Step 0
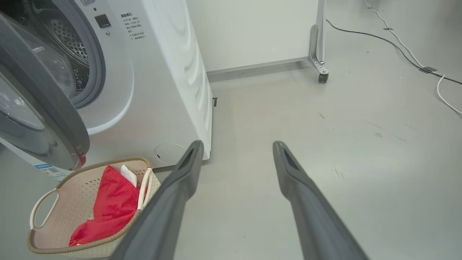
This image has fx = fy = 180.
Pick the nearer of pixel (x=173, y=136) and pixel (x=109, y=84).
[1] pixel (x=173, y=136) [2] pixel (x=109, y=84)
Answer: [2]
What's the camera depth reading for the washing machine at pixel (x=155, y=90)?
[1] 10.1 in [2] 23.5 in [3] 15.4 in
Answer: [3]
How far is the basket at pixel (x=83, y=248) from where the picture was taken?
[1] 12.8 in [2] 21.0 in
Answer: [1]
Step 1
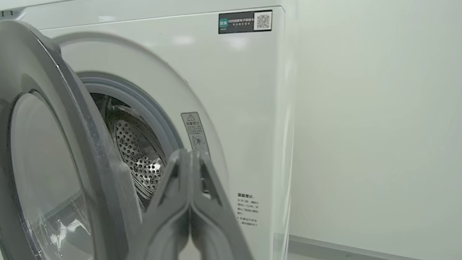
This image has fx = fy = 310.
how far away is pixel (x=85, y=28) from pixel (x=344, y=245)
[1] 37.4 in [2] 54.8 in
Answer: [1]
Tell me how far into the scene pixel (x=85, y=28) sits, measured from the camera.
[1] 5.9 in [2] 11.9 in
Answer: [2]
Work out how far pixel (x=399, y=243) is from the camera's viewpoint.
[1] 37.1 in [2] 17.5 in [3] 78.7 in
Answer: [1]
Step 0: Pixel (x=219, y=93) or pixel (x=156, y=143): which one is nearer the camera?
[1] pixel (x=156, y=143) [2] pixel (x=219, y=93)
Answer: [1]
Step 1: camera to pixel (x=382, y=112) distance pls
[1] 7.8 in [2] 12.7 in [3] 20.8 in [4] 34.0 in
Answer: [4]
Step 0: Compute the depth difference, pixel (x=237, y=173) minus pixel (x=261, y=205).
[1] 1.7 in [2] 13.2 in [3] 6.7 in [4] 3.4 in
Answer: [4]
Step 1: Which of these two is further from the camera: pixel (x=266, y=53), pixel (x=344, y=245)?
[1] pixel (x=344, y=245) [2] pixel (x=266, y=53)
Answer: [1]
